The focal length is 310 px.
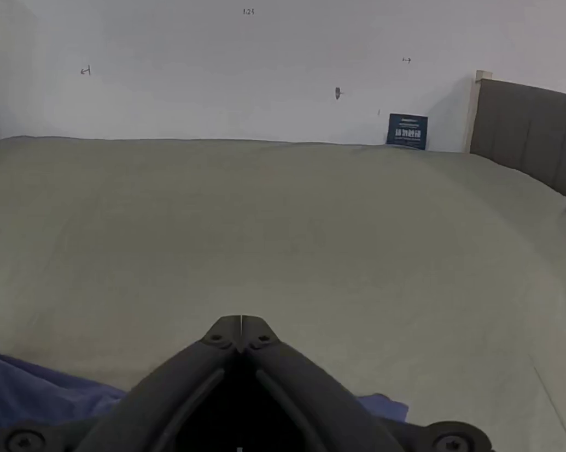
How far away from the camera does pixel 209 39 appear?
3.076ft

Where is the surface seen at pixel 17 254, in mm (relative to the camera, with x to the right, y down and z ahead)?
(-399, 59, 358)

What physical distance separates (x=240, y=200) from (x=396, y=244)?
0.299 metres

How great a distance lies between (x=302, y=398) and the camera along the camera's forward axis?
0.069m

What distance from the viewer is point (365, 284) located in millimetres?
401

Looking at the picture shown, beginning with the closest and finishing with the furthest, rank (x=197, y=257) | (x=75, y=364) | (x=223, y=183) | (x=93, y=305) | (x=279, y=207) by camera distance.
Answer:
(x=75, y=364)
(x=93, y=305)
(x=197, y=257)
(x=279, y=207)
(x=223, y=183)

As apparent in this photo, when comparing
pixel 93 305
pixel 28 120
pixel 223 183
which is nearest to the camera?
pixel 93 305

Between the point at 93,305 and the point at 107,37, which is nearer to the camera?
the point at 93,305

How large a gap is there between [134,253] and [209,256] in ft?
0.358

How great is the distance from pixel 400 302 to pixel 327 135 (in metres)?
0.894

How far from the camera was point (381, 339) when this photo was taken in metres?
0.320

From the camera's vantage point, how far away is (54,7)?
780 mm

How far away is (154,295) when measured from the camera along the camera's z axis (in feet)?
1.139

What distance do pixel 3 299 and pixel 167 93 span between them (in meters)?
0.948

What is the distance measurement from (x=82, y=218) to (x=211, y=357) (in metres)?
0.517

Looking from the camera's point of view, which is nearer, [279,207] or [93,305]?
[93,305]

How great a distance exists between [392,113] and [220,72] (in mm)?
680

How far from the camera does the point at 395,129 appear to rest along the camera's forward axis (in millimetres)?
1157

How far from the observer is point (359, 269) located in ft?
1.404

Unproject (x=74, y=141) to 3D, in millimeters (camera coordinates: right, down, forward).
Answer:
(-783, -301, 963)

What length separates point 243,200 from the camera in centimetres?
60.0

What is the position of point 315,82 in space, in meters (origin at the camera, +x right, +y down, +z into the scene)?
(0.130, -0.518, 1.048)
